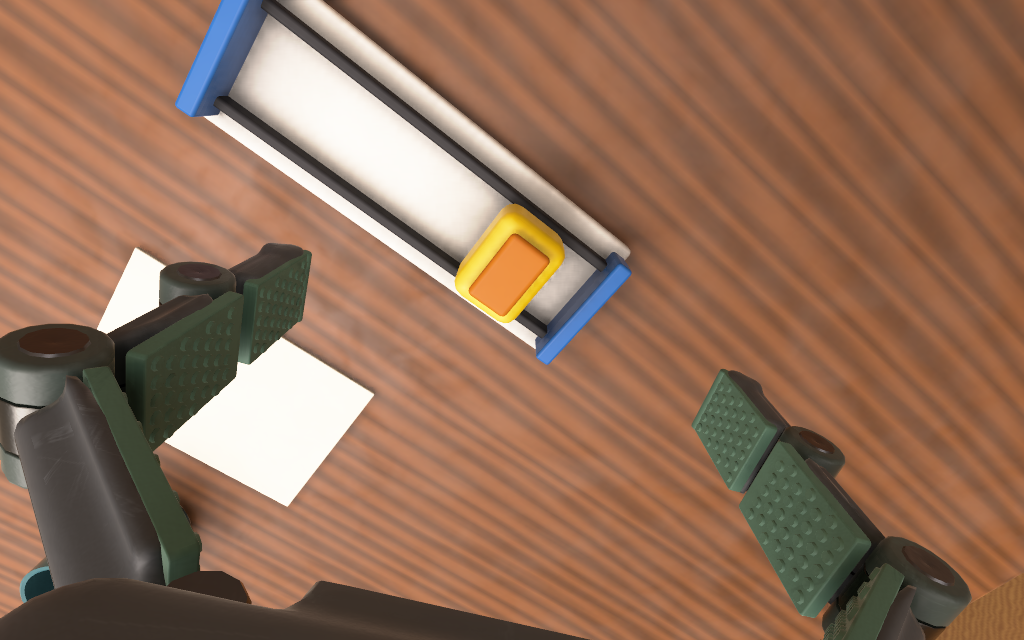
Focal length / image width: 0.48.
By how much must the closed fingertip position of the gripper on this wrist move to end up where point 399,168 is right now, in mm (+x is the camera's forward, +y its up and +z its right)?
(110, 91, -63)

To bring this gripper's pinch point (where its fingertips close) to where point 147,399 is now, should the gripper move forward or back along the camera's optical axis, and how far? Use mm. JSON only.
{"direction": "back", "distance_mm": 75}

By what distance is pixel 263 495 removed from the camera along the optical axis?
39.1cm

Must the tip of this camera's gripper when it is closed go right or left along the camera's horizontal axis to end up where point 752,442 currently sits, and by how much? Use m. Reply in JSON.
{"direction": "right", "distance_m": 0.068}

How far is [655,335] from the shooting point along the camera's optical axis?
33.0 centimetres

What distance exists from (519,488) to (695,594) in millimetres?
187

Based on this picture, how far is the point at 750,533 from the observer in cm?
39.9

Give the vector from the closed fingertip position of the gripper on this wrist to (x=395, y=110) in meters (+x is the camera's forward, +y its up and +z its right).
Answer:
(0.087, 0.114, -0.060)

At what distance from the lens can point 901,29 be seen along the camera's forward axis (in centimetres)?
25.7

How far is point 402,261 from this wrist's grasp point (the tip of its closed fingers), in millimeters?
163

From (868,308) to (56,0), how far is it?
48.6 centimetres

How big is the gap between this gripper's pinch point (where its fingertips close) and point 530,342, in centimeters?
15.3

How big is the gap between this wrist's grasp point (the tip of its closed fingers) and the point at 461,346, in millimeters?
169

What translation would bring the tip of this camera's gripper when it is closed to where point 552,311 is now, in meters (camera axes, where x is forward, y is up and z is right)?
(0.143, 0.013, 0.024)

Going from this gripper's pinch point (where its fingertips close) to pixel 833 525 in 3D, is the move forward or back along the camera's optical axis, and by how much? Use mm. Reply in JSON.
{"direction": "back", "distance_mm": 59}

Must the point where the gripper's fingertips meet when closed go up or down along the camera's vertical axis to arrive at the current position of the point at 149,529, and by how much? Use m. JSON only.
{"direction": "down", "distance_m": 0.018}

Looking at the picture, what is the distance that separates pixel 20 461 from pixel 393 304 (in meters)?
0.247

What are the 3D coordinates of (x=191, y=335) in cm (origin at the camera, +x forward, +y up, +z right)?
(10.4, -0.3, -6.5)

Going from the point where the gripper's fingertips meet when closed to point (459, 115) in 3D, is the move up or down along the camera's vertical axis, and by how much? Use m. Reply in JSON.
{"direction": "up", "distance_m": 0.116}

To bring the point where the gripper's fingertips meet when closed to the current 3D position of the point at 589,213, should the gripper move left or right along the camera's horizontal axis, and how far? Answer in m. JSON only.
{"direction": "right", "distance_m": 0.045}
